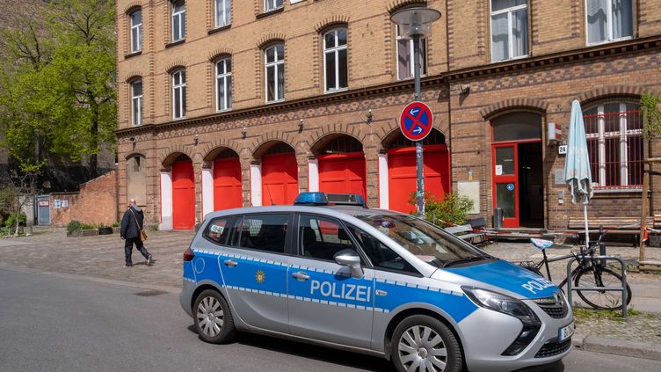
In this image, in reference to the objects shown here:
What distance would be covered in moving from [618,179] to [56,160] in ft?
110

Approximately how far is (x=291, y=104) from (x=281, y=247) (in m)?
14.0

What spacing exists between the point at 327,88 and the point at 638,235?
10.6m

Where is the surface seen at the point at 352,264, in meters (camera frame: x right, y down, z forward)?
(0.20, 0.72, 5.05)

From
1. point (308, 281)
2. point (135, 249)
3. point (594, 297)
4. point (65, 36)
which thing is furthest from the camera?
point (65, 36)

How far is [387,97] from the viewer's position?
17156mm

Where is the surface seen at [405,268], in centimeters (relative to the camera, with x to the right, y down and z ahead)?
(69, 75, 504)

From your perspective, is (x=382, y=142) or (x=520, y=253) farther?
(x=382, y=142)

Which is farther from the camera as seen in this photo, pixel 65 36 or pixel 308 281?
pixel 65 36

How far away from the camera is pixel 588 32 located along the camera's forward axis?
13.8 metres

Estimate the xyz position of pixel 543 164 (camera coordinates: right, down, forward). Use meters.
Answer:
(5.51, -0.57, 14.26)

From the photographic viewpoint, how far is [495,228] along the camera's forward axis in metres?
14.8

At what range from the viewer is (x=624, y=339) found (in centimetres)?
605

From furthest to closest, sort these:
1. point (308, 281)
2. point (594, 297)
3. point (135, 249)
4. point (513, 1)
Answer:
point (135, 249)
point (513, 1)
point (594, 297)
point (308, 281)

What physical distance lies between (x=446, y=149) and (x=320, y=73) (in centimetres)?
524

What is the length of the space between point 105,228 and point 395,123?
14.2 meters

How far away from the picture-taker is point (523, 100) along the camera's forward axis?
14469mm

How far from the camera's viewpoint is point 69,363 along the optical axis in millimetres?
5551

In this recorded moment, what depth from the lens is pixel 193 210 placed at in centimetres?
2412

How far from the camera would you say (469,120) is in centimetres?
1533

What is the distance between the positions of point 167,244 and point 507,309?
1566 centimetres

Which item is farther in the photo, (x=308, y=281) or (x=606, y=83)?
(x=606, y=83)

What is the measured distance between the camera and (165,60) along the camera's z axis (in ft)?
79.0
